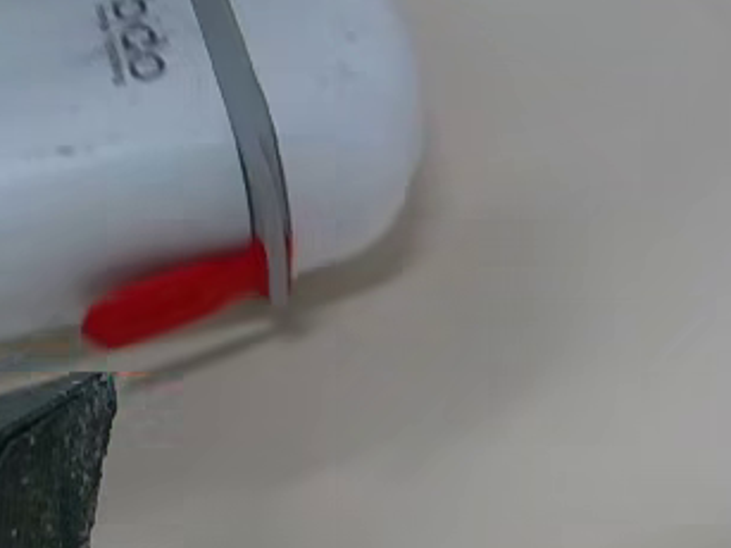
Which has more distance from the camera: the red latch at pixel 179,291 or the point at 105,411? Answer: Checking the point at 105,411 against the red latch at pixel 179,291, the farther from the camera turns out to be the red latch at pixel 179,291.
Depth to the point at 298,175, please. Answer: The point at 298,175 sits 148 mm from the camera.
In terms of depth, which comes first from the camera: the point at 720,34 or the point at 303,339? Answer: Between the point at 303,339 and the point at 720,34, the nearer to the camera turns out to be the point at 303,339.
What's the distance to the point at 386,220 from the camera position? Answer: The camera sees the point at 386,220 at a depth of 163 mm.
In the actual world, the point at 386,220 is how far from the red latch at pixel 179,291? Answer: The point at 386,220 and the red latch at pixel 179,291 sit about 38 mm from each other.
